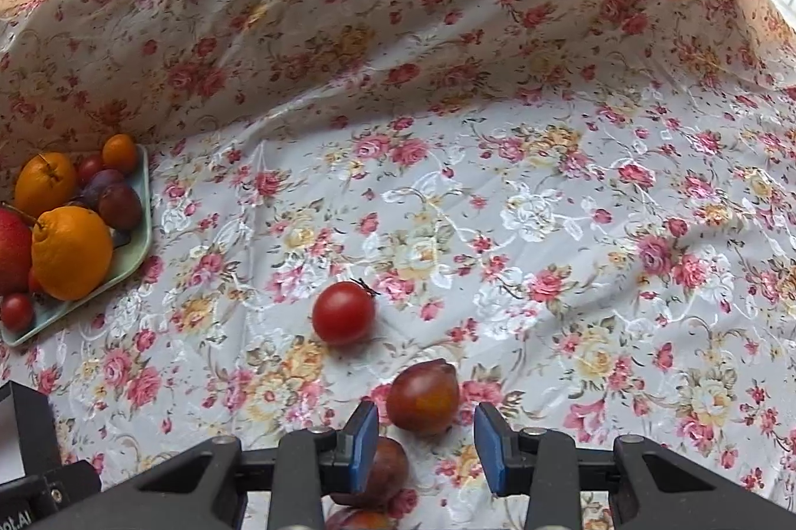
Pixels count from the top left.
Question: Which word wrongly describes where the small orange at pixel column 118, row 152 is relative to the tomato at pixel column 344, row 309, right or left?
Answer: right

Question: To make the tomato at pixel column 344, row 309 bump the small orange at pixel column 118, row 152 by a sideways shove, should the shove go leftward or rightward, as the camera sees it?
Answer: leftward

